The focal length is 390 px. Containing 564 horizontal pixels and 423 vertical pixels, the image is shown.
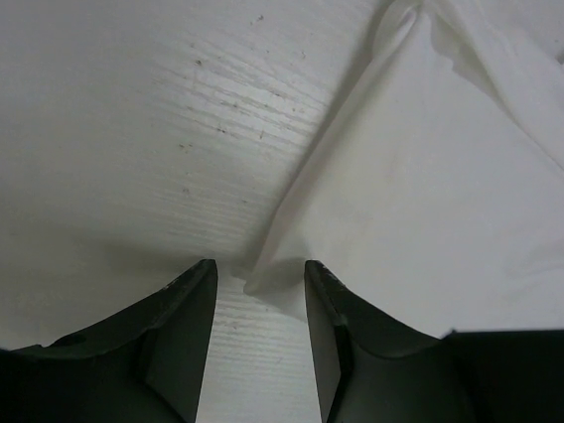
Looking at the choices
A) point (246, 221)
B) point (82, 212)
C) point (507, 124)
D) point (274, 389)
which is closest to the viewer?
point (82, 212)

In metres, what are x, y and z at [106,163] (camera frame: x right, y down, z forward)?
(-0.060, -0.016, 0.130)

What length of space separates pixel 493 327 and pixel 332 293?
0.18 meters

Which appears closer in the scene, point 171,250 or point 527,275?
point 171,250

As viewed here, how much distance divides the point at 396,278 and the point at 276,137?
0.313ft

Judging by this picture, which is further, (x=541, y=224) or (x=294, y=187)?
(x=541, y=224)

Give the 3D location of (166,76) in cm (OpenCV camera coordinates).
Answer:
(-4.0, -4.6, 13.3)

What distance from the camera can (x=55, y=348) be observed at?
66 millimetres

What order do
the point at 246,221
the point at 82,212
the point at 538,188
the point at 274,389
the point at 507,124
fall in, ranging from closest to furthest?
the point at 82,212 < the point at 246,221 < the point at 274,389 < the point at 507,124 < the point at 538,188

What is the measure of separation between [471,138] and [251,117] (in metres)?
0.12

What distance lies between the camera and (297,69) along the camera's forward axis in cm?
15.1

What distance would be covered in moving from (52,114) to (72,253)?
0.152 feet

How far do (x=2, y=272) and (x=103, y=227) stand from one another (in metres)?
0.03

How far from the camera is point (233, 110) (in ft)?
0.47

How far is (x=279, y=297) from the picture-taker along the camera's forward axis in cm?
16.9

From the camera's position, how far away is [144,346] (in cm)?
7.4

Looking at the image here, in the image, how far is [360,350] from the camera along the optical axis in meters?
0.06

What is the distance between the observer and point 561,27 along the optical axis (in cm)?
20.6

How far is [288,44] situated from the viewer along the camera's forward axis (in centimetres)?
14.8

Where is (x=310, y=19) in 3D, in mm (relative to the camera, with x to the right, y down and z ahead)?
(11, -73, 150)

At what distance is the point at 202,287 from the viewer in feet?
0.42

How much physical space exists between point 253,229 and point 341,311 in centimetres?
7.2
